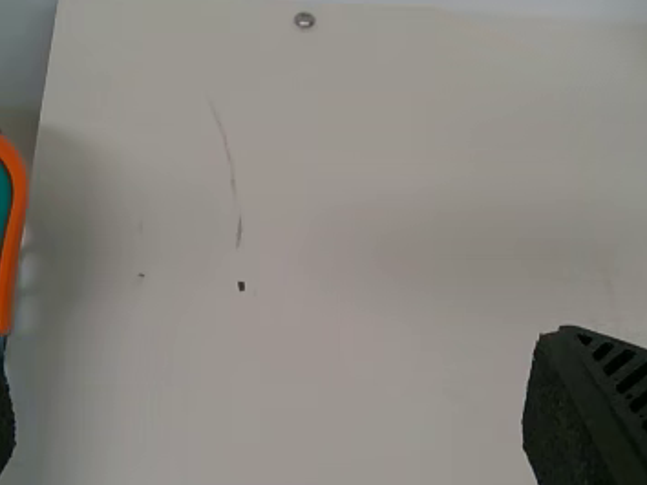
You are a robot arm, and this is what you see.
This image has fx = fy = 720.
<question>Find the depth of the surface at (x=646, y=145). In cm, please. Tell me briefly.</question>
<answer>The camera sees the surface at (x=646, y=145) at a depth of 50.0 centimetres.</answer>
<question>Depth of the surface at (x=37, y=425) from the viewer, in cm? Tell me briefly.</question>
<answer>From where the picture was taken, the surface at (x=37, y=425) is about 36.8 centimetres away.</answer>
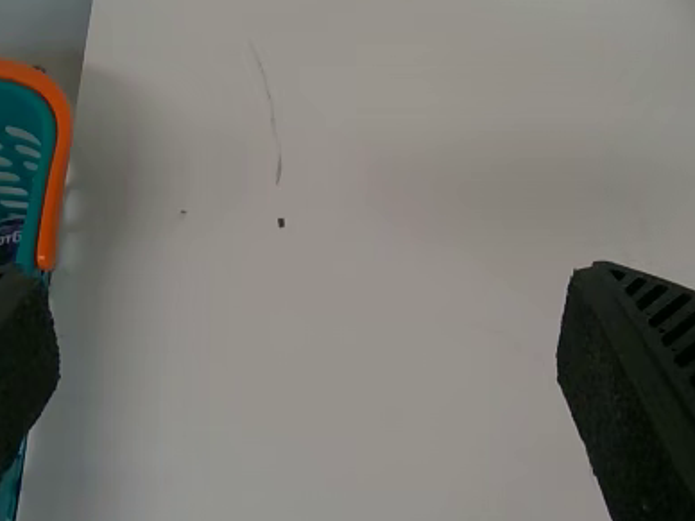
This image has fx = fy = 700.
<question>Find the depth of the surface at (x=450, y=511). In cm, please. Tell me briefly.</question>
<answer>The camera sees the surface at (x=450, y=511) at a depth of 37.0 centimetres.</answer>
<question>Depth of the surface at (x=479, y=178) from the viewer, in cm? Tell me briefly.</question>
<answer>From where the picture was taken, the surface at (x=479, y=178) is about 44.2 centimetres away.</answer>
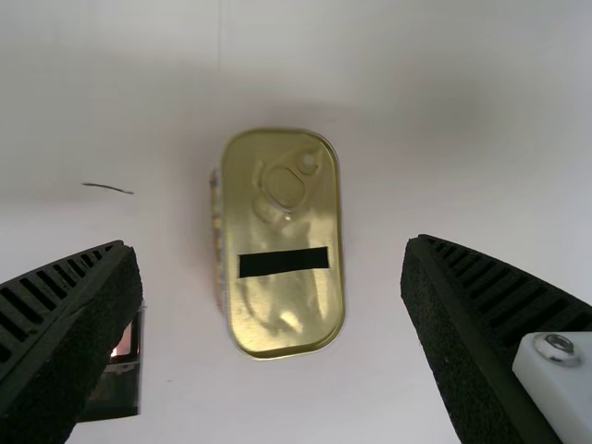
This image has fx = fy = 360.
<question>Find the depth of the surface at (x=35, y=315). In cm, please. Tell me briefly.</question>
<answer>The camera sees the surface at (x=35, y=315) at a depth of 7.9 centimetres.</answer>
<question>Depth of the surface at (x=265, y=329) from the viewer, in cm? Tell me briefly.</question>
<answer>From where the picture was taken, the surface at (x=265, y=329) is about 16.0 centimetres away.</answer>
